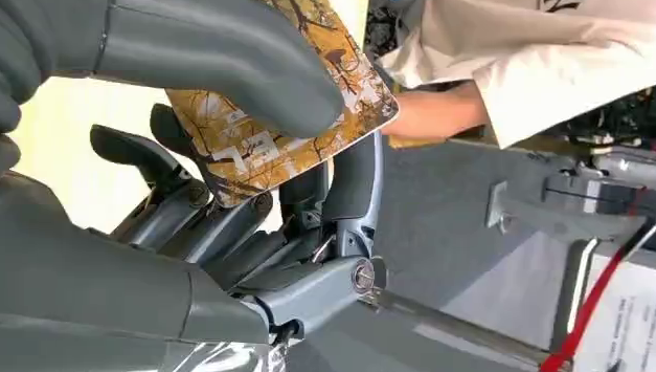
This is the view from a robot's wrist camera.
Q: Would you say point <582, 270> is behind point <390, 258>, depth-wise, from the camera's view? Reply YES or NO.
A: YES
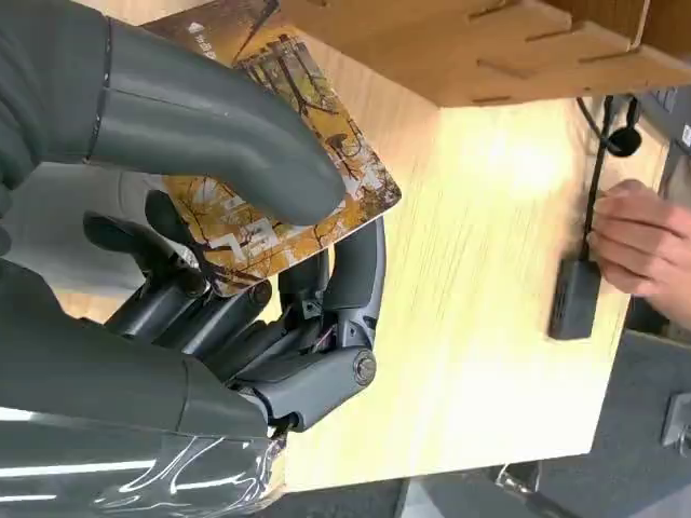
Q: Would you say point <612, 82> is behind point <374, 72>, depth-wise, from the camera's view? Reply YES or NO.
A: NO
